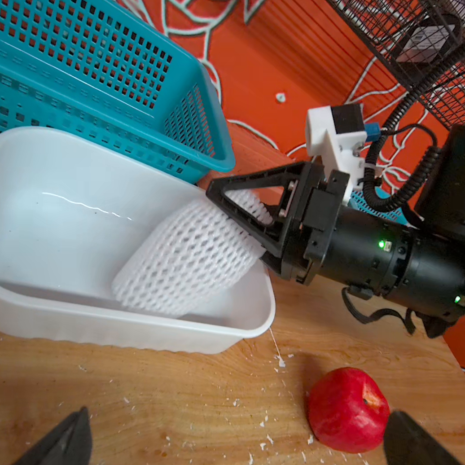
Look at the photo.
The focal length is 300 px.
[request] How far the fingers are from the shallow white plastic tub @ <102, 326>, in inches? Number only.
[reply] 5.4
